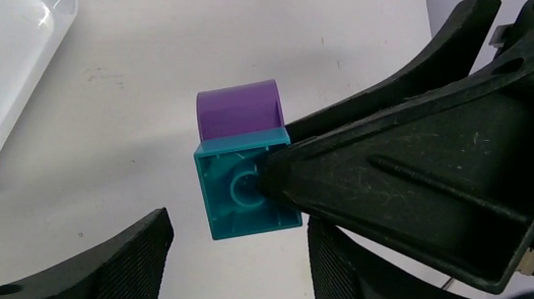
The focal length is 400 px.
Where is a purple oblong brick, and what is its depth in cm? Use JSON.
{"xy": [241, 109], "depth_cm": 13.8}
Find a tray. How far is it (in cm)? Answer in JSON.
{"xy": [2, 10], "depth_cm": 24.4}
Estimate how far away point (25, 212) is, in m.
0.252
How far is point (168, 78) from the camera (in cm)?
32.3
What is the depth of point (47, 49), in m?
0.257
